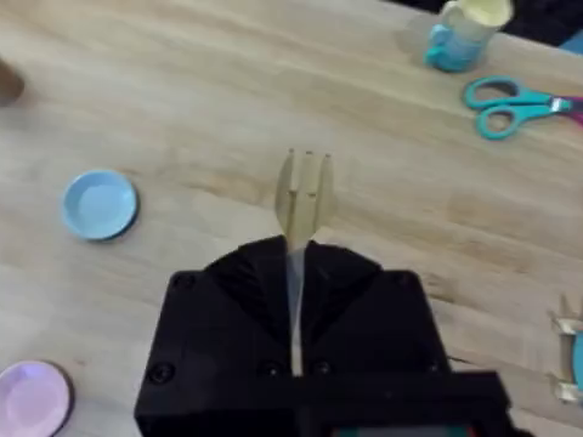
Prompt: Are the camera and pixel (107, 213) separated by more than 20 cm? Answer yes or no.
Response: yes

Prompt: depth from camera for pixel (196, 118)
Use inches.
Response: About 21 in from the camera.

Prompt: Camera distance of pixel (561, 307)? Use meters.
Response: 0.51 m.

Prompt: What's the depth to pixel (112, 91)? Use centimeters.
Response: About 53 cm.

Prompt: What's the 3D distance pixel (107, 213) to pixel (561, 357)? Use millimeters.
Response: Estimated: 529 mm.

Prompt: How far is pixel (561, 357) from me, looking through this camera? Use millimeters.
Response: 495 mm from the camera.

